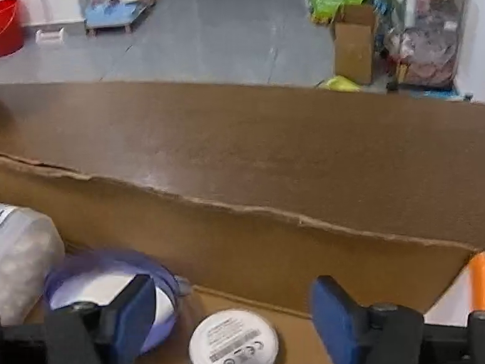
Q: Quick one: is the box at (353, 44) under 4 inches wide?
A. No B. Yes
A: A
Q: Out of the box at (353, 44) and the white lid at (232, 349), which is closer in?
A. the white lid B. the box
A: A
